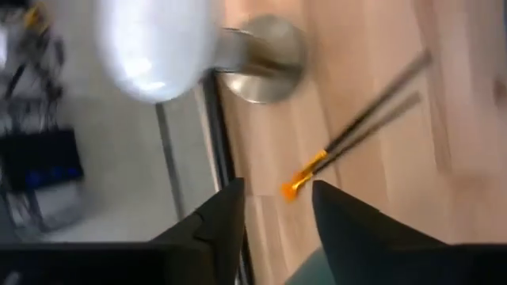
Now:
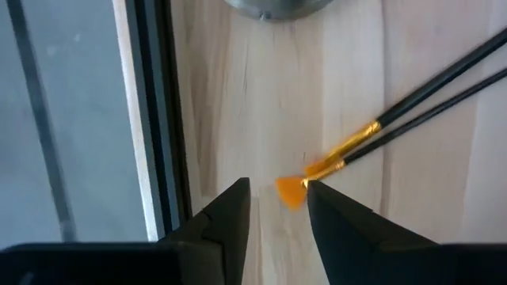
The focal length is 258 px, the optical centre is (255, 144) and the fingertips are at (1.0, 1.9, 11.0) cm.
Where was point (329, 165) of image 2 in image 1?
[306, 176]
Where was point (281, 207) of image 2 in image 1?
[286, 202]
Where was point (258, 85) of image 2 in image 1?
[265, 136]
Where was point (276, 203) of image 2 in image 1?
[282, 199]
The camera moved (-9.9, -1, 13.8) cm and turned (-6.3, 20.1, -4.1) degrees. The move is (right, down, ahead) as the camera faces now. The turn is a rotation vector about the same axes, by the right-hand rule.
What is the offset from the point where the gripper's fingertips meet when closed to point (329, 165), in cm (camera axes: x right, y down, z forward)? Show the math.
In image 1: (306, 176)
Lens distortion: small
Corrected for the turn = (306, 176) rotated by (6.3, -20.1, 4.1) degrees = (213, 147)
Parallax in x = 213 - 329 = -116 px
Pixels from centre = 213 - 255 = -42 px
Depth = (focal length × move right - pixels from centre × move ahead) / parallax = (258 × (-9.9) - (-42) × 13.8) / (-116) = (-2554.2 - (-579.6)) / (-116) = -1974.6 / (-116) = 17.0 cm
Right of the camera = (x - centre x) × depth / focal length = (329 - 255) × 17.0 / 258 = 4.9 cm
Down from the camera = (y - centre y) × depth / focal length = (165 - 144) × 17.0 / 258 = 1.4 cm
From the fingertips = (right, down, depth) - fingertips = (4.9, 1.4, 17.0) - (1.0, 1.9, 11.0) = (3.9, -0.5, 6.0) cm
Would the fingertips close on that exact spot? no
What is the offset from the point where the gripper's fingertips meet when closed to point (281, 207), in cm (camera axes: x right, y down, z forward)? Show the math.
In image 1: (286, 202)
Lens distortion: small
Corrected for the turn = (286, 202) rotated by (6.3, -20.1, 4.1) degrees = (191, 172)
Parallax in x = 191 - 281 = -90 px
Pixels from centre = 191 - 255 = -64 px
Depth = (focal length × move right - pixels from centre × move ahead) / parallax = (258 × (-9.9) - (-64) × 13.8) / (-90) = (-2554.2 - (-883.2)) / (-90) = -1671 / (-90) = 18.6 cm
Right of the camera = (x - centre x) × depth / focal length = (281 - 255) × 18.6 / 258 = 1.9 cm
Down from the camera = (y - centre y) × depth / focal length = (207 - 144) × 18.6 / 258 = 4.5 cm
From the fingertips = (right, down, depth) - fingertips = (1.9, 4.5, 18.6) - (1.0, 1.9, 11.0) = (0.9, 2.6, 7.6) cm
Would the fingertips close on that exact spot? no
